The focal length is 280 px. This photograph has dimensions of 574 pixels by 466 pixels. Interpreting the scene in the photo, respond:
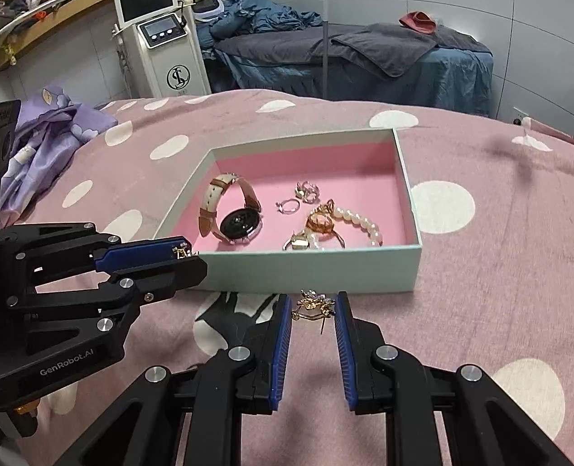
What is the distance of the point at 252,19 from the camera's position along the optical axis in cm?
146.8

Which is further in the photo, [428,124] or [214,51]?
[214,51]

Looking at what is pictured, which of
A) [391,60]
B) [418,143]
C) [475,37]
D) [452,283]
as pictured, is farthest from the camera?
[475,37]

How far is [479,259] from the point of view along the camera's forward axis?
172 millimetres

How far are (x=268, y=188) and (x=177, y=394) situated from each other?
0.248m

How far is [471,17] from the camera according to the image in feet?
2.445

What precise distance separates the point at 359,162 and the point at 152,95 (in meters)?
1.369

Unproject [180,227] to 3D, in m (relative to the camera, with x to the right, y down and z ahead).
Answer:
(-0.098, -0.005, 0.242)

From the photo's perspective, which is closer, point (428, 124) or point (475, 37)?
point (428, 124)

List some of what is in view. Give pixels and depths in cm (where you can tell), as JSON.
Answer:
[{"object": "box", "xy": [315, 271], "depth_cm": 17.3}, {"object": "watch", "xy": [233, 214], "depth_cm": 26.6}, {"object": "bracelet", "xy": [360, 221]}]

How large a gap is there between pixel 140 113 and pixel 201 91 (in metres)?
0.944

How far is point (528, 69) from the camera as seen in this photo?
0.663 meters

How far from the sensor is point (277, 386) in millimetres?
72

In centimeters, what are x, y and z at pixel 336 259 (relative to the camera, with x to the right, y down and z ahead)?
(2.9, 1.6, 16.1)

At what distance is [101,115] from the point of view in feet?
1.768

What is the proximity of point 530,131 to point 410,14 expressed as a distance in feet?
2.097

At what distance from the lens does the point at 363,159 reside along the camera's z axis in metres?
0.269

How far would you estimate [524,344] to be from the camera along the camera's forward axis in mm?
116
